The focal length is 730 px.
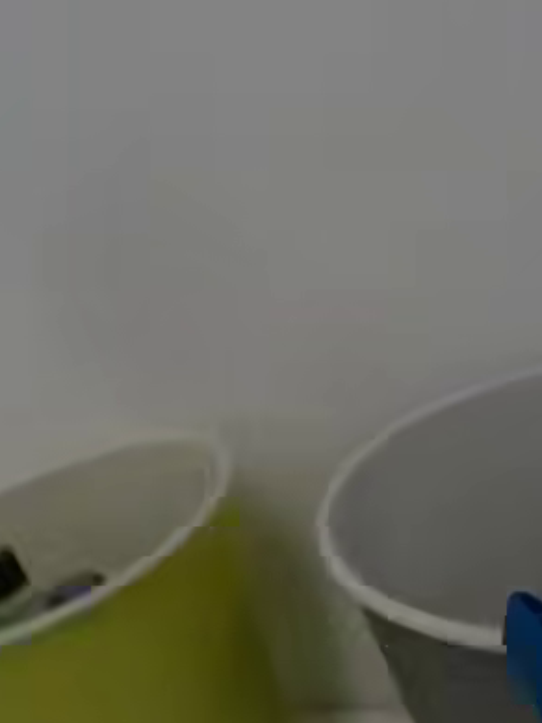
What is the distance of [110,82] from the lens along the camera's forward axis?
0.377 meters

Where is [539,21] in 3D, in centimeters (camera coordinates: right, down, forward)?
(11.0, -14.0, 31.4)

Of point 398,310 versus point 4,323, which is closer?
point 398,310

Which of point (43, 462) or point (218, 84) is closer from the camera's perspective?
point (218, 84)

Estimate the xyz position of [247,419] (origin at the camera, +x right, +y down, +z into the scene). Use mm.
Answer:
(-14, 35, 430)

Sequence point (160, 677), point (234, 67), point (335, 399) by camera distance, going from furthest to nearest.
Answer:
1. point (335, 399)
2. point (234, 67)
3. point (160, 677)

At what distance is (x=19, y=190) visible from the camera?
0.416 metres

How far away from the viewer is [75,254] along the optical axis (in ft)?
1.380

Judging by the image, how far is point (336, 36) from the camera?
33.9 centimetres

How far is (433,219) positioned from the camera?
1.164 feet

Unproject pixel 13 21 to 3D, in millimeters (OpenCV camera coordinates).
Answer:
(-134, -177, 382)

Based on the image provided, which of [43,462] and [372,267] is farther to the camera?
[43,462]

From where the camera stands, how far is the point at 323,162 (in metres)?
0.360

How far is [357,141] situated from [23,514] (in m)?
0.266

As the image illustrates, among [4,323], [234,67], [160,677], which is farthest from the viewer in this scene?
[4,323]

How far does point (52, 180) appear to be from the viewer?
40.7 centimetres

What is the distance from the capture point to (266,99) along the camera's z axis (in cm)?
35.8

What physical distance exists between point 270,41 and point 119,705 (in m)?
0.309

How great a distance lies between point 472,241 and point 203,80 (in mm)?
152

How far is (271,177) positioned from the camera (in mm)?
370

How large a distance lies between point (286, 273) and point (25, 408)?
21.0 cm

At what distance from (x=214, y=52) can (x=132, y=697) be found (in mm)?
302

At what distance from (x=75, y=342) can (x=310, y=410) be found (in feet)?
0.496
